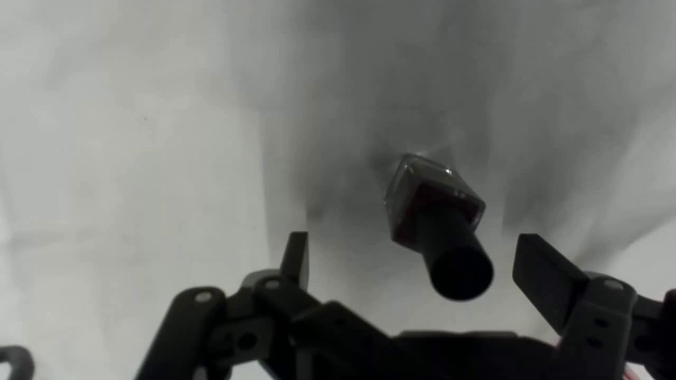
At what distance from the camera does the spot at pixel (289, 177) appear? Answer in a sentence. The photo places the spot at pixel (289, 177) at a depth of 182 mm.
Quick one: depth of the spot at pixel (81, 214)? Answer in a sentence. The camera sees the spot at pixel (81, 214) at a depth of 193 mm.
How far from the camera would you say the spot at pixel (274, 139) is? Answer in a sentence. Relative to the camera, the spot at pixel (274, 139) sits at a depth of 177 mm.
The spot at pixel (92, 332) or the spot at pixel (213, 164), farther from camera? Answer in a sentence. Between the spot at pixel (92, 332) and the spot at pixel (213, 164), the one lying at greater depth is the spot at pixel (92, 332).
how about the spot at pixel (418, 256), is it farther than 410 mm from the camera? no
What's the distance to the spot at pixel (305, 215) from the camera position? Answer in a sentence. The spot at pixel (305, 215) appears at a camera distance of 187 mm.
